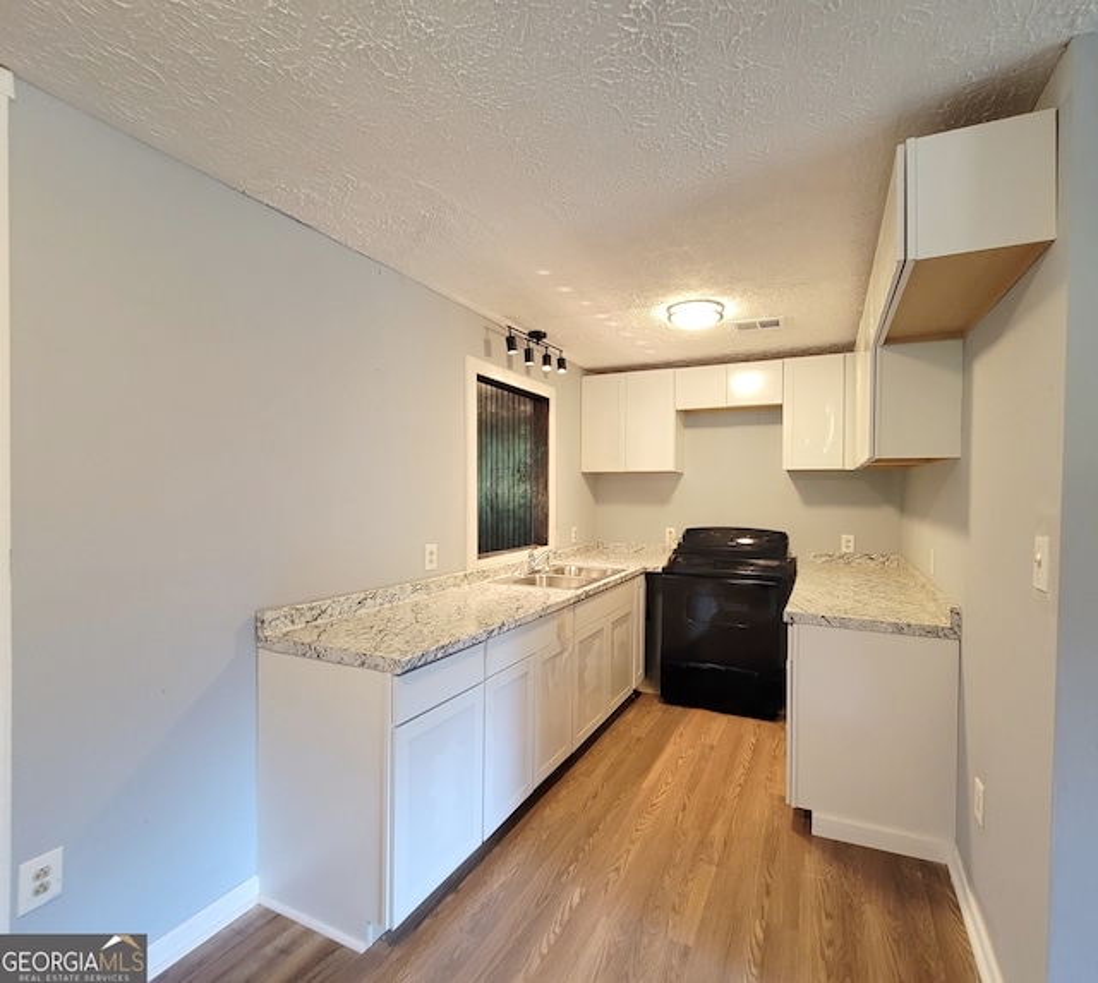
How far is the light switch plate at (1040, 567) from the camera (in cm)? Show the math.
Endpoints: (1042, 535), (1040, 592)
True size: about 12.1 cm
Apparent size = sqrt((1042 - 1040)^2 + (592 - 535)^2) = 57 px
Focal length: about 560 px
Distance from the camera = focal length * true size / apparent size = 560 * 12.1 / 57 = 118.9 cm
